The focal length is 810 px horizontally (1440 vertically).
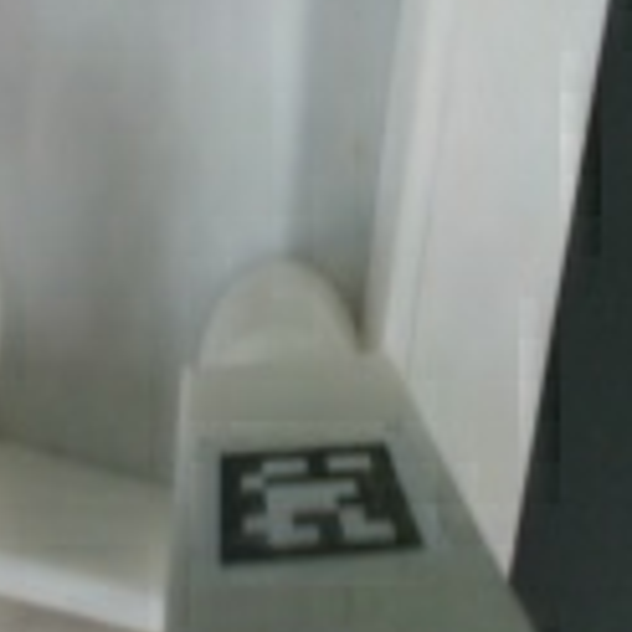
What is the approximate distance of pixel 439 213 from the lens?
0.400 ft

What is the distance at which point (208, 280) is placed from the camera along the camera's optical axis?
0.485ft

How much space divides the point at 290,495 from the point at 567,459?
9.1cm

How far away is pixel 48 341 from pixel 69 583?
0.029 metres

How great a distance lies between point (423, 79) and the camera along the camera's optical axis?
0.118 metres

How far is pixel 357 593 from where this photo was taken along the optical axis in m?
0.073

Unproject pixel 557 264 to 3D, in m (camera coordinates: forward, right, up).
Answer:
(0.124, 0.036, 0.004)

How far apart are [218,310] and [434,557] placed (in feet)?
0.250

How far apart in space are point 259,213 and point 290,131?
0.010 meters

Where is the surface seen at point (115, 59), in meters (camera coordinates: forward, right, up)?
(0.141, -0.035, 0.025)

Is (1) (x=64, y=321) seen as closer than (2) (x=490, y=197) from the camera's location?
No

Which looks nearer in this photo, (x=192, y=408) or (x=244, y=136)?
(x=192, y=408)

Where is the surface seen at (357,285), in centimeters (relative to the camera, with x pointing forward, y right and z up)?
(14.9, 0.8, 0.3)

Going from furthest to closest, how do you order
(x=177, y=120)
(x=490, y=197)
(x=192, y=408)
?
1. (x=177, y=120)
2. (x=490, y=197)
3. (x=192, y=408)

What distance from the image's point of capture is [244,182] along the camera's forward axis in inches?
5.73

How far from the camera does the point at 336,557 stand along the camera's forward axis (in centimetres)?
7.7

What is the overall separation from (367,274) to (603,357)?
0.047 m

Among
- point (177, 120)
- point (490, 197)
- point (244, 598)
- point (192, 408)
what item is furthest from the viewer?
point (177, 120)

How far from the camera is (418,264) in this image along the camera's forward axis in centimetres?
12.3

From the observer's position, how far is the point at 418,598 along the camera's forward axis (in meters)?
0.073

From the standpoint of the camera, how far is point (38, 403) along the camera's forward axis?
0.150 metres

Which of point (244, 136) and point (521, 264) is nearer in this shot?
point (521, 264)
